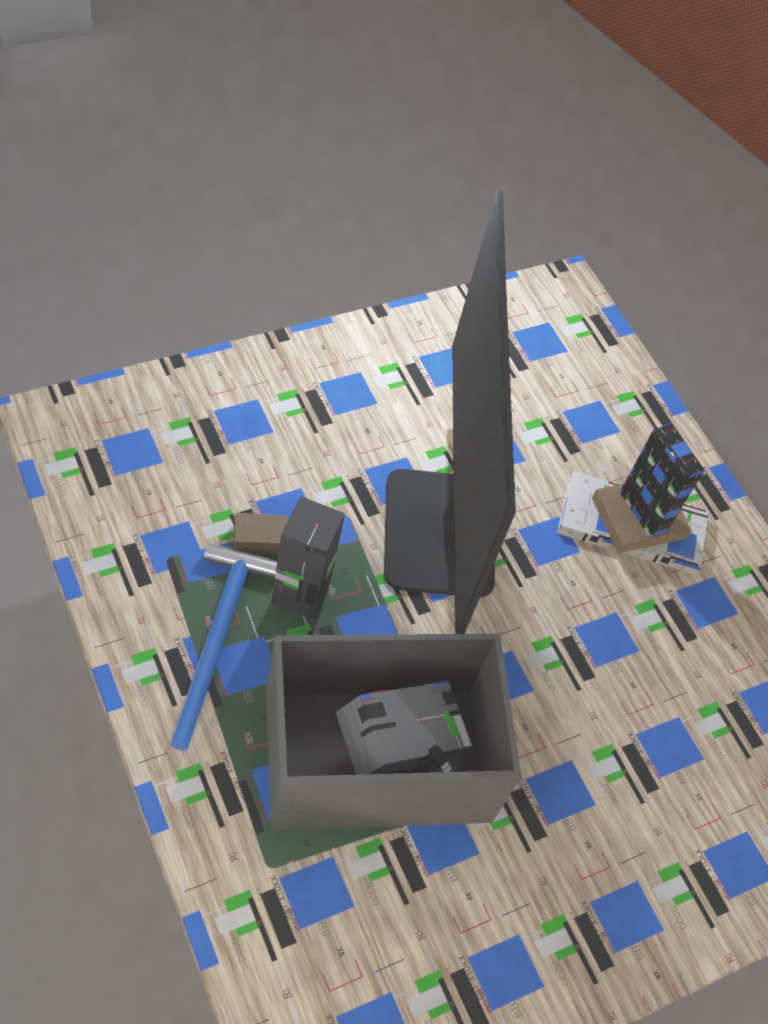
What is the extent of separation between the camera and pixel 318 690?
1.763 metres

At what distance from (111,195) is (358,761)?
2.336 m

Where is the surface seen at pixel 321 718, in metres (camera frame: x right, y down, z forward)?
(-0.087, 0.288, 1.757)

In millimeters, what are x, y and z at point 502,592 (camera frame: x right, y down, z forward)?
(180, 122, 1916)

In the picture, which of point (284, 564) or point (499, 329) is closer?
point (499, 329)

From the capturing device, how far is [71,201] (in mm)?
3454

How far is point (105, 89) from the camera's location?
3720mm

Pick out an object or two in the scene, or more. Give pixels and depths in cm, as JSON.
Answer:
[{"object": "box", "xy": [258, 533], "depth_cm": 187.1}]

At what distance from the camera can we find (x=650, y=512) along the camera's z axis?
1925 millimetres

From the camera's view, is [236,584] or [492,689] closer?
[492,689]

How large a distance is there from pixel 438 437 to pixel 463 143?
202.4 centimetres

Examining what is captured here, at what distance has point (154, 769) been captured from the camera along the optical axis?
5.532 ft

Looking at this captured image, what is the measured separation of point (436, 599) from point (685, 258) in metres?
2.145

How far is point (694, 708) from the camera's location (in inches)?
73.00

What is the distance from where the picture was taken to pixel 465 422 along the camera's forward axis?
1786mm

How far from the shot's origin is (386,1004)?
1.564 m

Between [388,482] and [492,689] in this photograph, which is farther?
[388,482]

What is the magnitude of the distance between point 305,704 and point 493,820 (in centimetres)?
30.3
